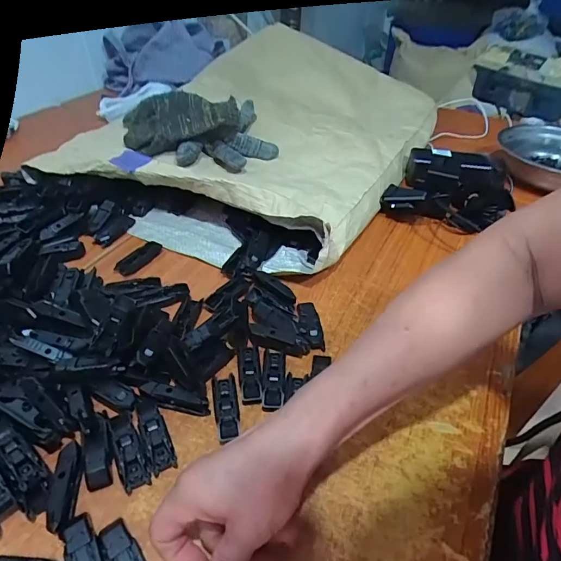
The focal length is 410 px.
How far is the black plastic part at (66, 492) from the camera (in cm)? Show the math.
Edge pixels: (73, 440), (54, 534)
Physical span ≈ 7.3 cm
Span in the image = sqrt((73 - 54)^2 + (534 - 440)^2) = 96 px
Distance from the camera = focal length * physical span / span in the image = 410 * 7.3 / 96 = 31.2 cm
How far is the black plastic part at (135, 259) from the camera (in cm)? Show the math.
Edge pixels: (118, 273), (159, 243)
Physical span ≈ 6.6 cm
Span in the image = sqrt((159 - 118)^2 + (273 - 243)^2) = 51 px
Distance from the camera = focal length * physical span / span in the image = 410 * 6.6 / 51 = 53.1 cm
